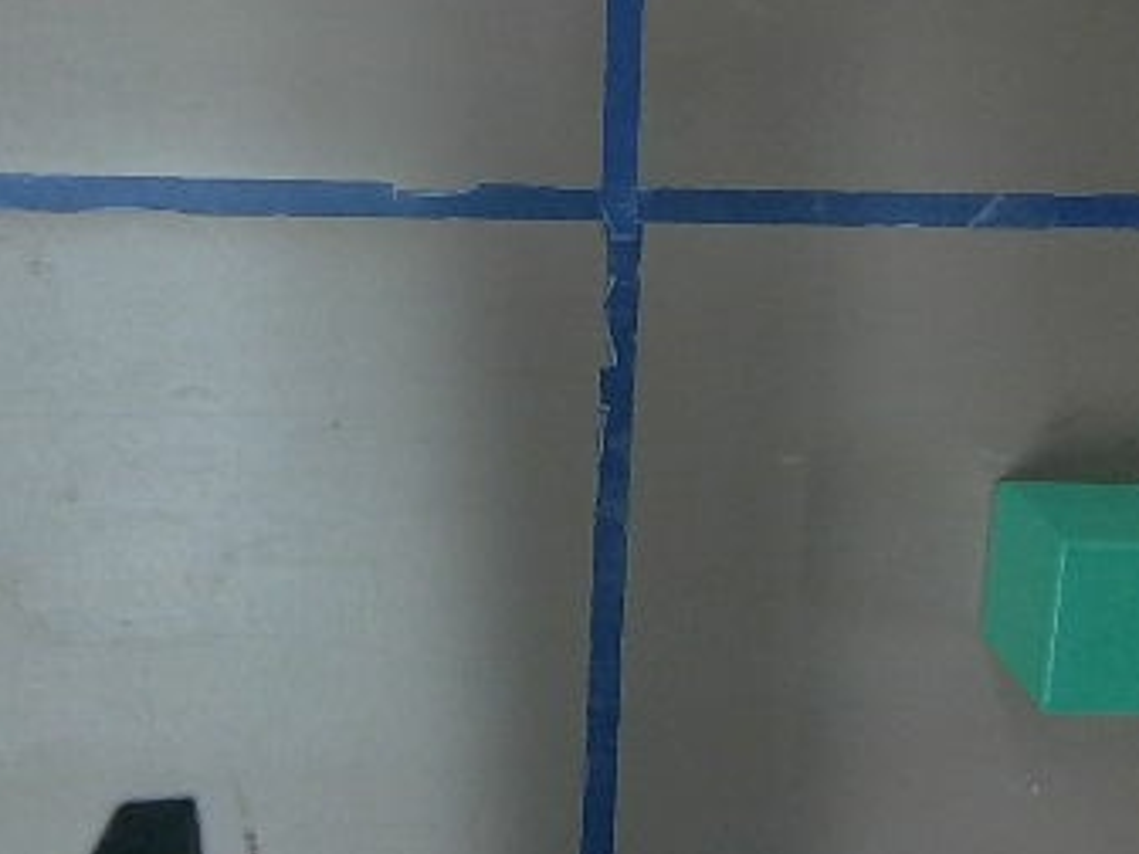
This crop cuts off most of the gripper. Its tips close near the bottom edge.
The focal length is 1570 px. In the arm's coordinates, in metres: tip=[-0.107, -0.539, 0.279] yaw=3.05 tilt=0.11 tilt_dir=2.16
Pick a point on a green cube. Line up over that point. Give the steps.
Green cube: at (1106, 591)
Going straight down, the gripper lands at: (519, 270)
Offset right in the image ≈ 0.153 m
Offset up in the image ≈ -0.080 m
Image right, in the arm's axes = (cos(yaw), sin(yaw)) = (cos(3.05), sin(3.05)) = (-0.996, 0.091)
Image up, in the arm's axes = (-sin(yaw), cos(yaw)) = (-0.091, -0.996)
Move = offset right × image right + offset up × image up = 0.153 × (-0.996, 0.091) + (-0.080) × (-0.091, -0.996) = (-0.145, 0.094) m
Target = tip + move = (-0.107, -0.539) + (-0.145, 0.094) = (-0.252, -0.445) m
Length of the move = √((-0.145)² + 0.094²) = 0.173 m
Lined up to begin with (within 0.02 m)? 0.173 ≥ 0.02, so no
